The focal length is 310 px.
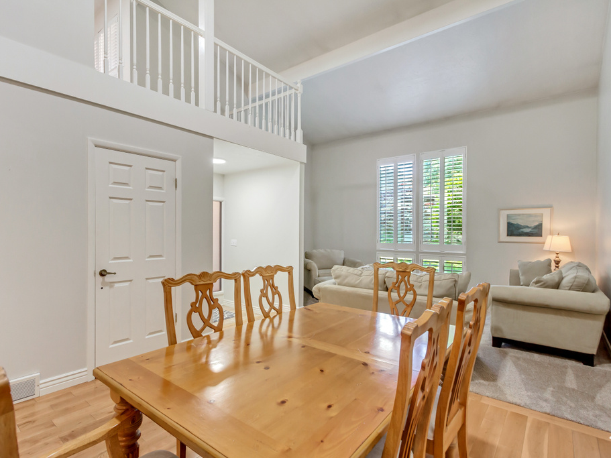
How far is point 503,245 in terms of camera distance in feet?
17.7

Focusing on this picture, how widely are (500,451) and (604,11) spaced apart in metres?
4.85

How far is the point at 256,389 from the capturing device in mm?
1079

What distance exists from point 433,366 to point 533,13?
15.9 feet

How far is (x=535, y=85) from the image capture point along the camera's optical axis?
192 inches

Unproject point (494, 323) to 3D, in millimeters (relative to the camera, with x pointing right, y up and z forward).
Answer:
(1949, -978, 3312)

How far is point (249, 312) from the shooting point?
2036 mm

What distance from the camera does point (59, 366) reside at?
7.72 feet

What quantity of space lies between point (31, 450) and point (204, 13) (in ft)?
13.0

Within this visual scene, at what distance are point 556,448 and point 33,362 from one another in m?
3.46

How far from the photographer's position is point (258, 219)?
519 cm

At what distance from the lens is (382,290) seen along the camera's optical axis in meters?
3.27

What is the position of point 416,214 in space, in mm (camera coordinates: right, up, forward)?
(2154, 276, 6218)

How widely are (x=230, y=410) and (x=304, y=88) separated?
5.91m

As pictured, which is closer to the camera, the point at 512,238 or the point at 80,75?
the point at 80,75

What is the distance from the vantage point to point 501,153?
17.8 feet

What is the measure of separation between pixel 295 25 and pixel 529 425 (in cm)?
509

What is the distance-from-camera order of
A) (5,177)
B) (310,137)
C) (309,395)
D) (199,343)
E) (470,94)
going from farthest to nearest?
(310,137), (470,94), (5,177), (199,343), (309,395)

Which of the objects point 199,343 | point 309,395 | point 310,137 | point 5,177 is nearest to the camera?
point 309,395

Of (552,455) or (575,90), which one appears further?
(575,90)

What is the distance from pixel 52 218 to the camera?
7.58ft

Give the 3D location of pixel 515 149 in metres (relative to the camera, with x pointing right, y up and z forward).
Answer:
(3.47, 1.31, 5.33)

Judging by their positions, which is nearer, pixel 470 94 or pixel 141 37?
pixel 141 37
